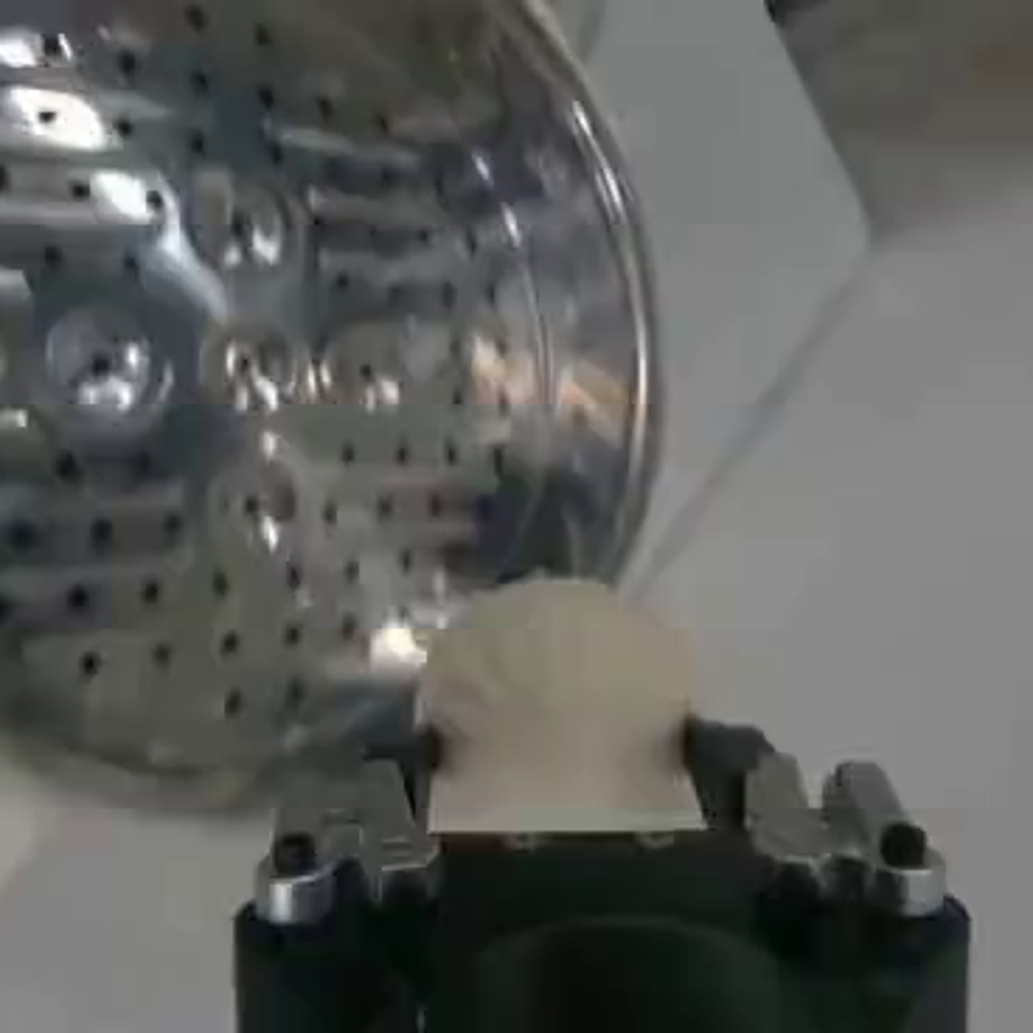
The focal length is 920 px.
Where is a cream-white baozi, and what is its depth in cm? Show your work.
Position in the image: (548, 697)
Edge pixels: (422, 704), (691, 704)
Span in pixels = 691 − 422 = 269 px
Real span ≈ 6.1 cm
Depth = focal length × real span / span in pixels = 920 × 6.1 / 269 = 20.9 cm
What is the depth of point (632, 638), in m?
0.210
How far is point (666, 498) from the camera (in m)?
0.687
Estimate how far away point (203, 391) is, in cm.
34.0
